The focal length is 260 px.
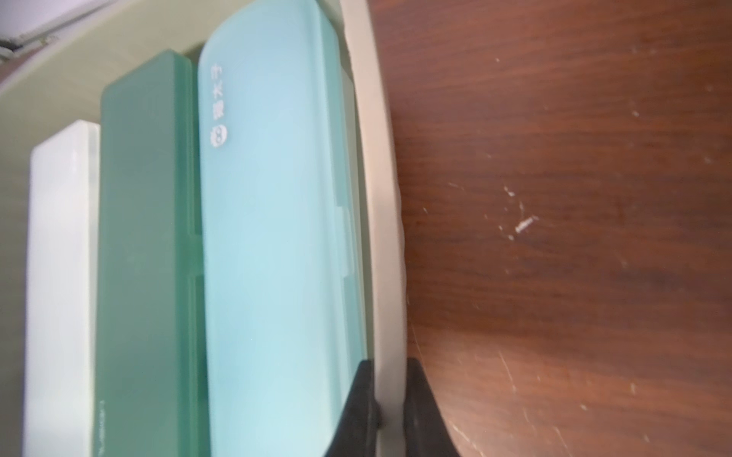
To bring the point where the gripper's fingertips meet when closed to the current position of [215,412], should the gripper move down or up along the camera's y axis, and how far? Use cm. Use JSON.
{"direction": "down", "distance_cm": 2.1}

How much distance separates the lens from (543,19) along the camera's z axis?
12.3cm

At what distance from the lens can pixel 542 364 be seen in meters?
0.110

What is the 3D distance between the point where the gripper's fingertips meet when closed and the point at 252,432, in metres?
0.052

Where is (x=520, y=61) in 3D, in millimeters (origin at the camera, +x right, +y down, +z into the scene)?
(71, -76, 124)

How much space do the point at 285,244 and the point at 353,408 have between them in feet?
0.194

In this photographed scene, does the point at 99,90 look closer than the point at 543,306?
No

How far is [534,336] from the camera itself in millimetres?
112

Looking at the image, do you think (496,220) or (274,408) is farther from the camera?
(496,220)

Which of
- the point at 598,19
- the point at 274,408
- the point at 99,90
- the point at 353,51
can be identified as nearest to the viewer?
the point at 353,51

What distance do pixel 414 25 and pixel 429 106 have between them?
46 mm

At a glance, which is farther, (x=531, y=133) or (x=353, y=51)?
(x=531, y=133)

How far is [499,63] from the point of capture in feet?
0.415

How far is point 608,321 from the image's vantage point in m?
0.105

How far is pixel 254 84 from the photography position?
110 millimetres

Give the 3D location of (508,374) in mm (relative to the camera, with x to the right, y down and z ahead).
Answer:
(59, 60, 114)

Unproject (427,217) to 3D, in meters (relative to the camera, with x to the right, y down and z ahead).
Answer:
(0.027, -0.006, 0.130)

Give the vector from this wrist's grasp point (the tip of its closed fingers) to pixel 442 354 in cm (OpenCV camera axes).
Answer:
(3.2, 0.5, 2.8)

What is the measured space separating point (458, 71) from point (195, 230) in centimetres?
14.9

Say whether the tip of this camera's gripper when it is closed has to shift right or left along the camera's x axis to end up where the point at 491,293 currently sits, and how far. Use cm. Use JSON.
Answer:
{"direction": "right", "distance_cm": 5.4}

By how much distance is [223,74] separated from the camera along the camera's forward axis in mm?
117

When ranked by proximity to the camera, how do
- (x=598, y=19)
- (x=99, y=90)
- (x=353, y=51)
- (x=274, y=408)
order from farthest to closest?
(x=99, y=90) > (x=598, y=19) > (x=274, y=408) > (x=353, y=51)

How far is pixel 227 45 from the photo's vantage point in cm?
11.8

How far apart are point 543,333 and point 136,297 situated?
0.615 ft

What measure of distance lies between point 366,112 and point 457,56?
0.093 meters

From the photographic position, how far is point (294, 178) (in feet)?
0.330

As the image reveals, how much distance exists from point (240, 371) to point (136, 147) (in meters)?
0.118
